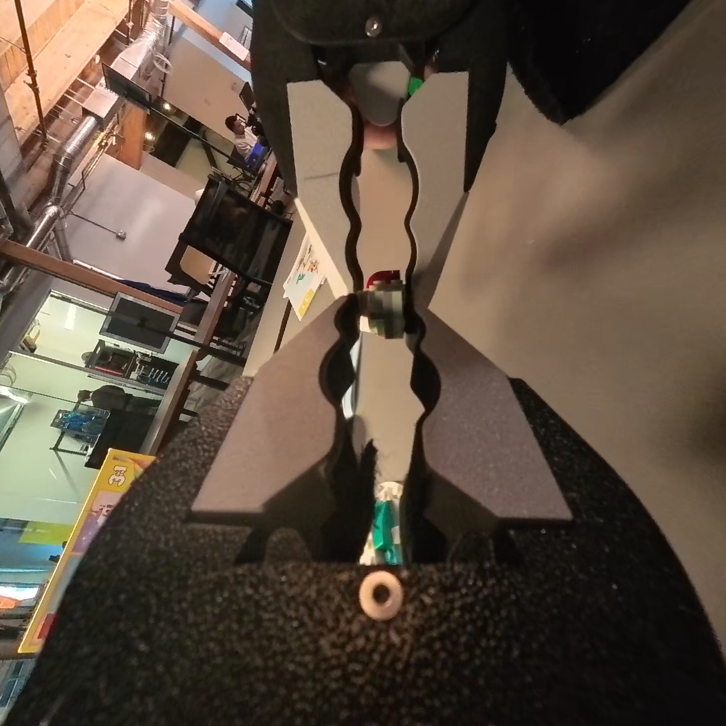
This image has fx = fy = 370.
At what distance from the camera does pixel (52, 79) appear, in millimetres?
4584

Measure how much further back pixel (501, 217) is relative to pixel (151, 499). [millimetres]
152

How far away does pixel (365, 699) sit from the point where this was shot, in millimetres?
44

How far from the camera would you say pixel (427, 454) is, in millimetres?
75

From where the camera sits, does pixel (706, 560) lie nearer than pixel (227, 636)? Write 1 for yes and 0 for no.
0

I need the actual distance from pixel (706, 560) to pixel (365, 699), not the on-screen one. [millimetres]
113

Find the real distance, not the image one, between pixel (501, 217) and pixel (227, 636). [millimetres]
237

